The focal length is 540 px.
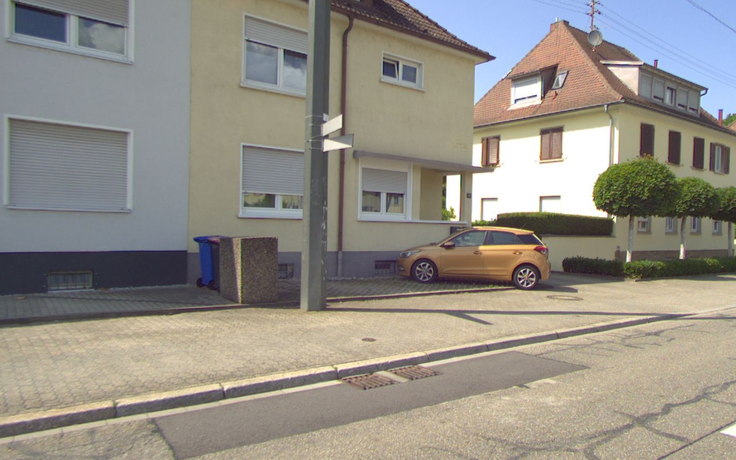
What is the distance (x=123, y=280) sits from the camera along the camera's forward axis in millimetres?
11307

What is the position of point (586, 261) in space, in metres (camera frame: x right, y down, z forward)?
(7.47, 1.04, 17.86)

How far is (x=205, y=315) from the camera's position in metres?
8.72

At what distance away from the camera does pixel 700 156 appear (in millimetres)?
25195

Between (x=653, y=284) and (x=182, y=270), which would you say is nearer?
(x=182, y=270)

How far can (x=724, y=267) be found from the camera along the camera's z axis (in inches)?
772

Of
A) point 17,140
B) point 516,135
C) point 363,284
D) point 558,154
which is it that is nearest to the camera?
point 17,140

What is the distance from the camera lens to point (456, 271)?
44.0 feet

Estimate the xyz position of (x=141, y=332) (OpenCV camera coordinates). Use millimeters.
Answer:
(-2935, 1299, 7290)

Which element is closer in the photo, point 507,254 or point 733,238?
point 507,254

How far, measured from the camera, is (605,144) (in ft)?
72.3

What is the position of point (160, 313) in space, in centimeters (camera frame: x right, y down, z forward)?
(-322, 127, 870)

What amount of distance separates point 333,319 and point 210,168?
5.49m

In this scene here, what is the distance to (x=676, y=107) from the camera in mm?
25149

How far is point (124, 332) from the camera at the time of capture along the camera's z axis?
7.27 m

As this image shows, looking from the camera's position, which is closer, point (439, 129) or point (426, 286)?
point (426, 286)

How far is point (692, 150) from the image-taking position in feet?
81.6

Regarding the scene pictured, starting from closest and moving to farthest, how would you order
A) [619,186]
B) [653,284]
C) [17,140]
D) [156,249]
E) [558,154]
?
[17,140] < [156,249] < [653,284] < [619,186] < [558,154]

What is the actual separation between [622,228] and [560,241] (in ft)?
13.6

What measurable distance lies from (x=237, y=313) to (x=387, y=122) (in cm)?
783

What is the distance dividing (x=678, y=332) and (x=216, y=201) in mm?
9543

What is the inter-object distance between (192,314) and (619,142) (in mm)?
18900

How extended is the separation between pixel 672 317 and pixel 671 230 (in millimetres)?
16306
